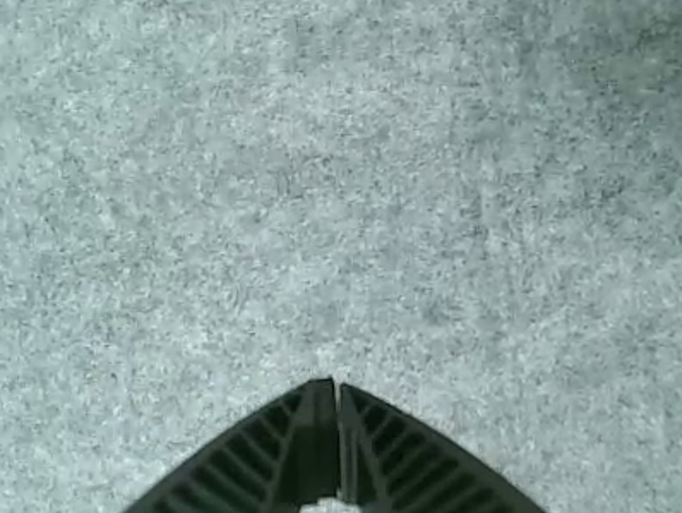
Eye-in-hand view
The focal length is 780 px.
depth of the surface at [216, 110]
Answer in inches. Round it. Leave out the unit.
10
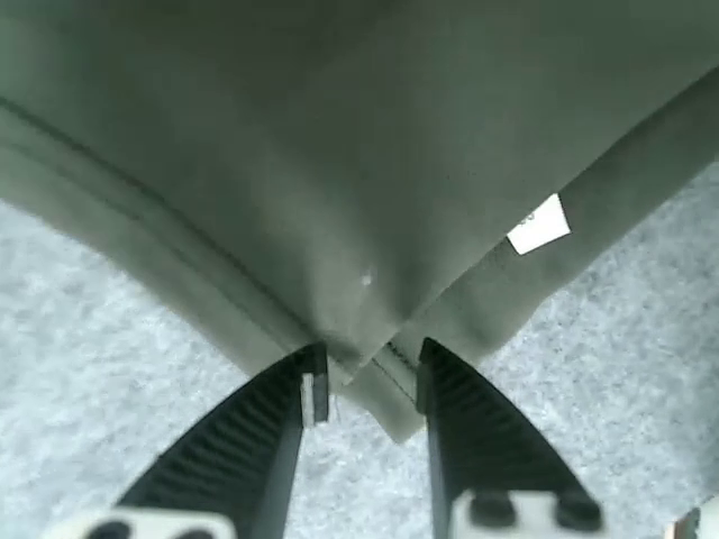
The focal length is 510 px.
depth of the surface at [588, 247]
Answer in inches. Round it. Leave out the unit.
5
